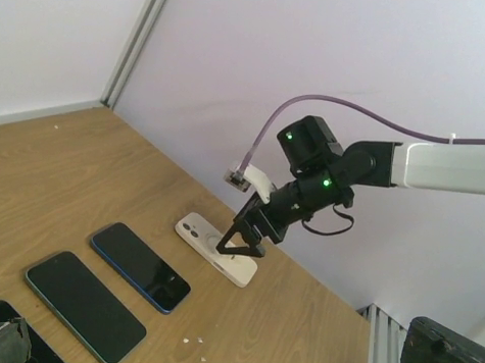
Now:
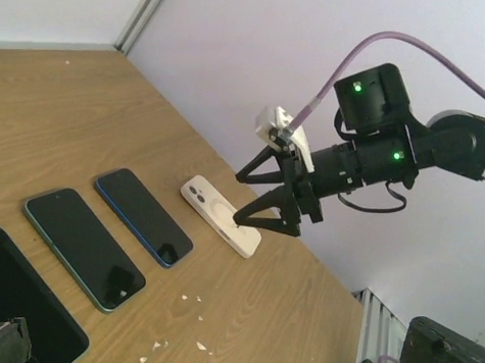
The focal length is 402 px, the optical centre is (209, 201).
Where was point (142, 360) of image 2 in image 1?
out of view
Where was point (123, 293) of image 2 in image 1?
[125, 345]
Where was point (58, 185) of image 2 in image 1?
[56, 249]
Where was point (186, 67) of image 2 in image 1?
[170, 113]
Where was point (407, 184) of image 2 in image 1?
moved
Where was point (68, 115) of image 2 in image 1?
[61, 179]
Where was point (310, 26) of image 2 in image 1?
[280, 61]
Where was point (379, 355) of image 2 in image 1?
out of view
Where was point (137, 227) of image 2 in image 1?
[134, 279]
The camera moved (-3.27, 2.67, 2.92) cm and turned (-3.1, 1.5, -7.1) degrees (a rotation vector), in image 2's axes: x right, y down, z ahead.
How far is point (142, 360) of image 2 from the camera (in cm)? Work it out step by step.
Match in image 1: out of view, so can't triangulate
Estimated depth ≈ 39.2 cm
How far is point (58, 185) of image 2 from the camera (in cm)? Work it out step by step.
Match in image 1: (56, 249)
Lens distortion: small
Without the rotation = (56, 249) rotated by (3.1, -1.5, 7.1) degrees = (41, 207)
Shift in y = 207 - 185 = 22 px
Pixels from centre = 207 - 201 = 6 px
Depth = (focal length × move down - pixels from centre × move ahead) / shift = (402 × 2.67 - 6 × 2.92) / 22 = (1073.34 - 17.52) / 22 = 1055.82 / 22 = 48.0 cm
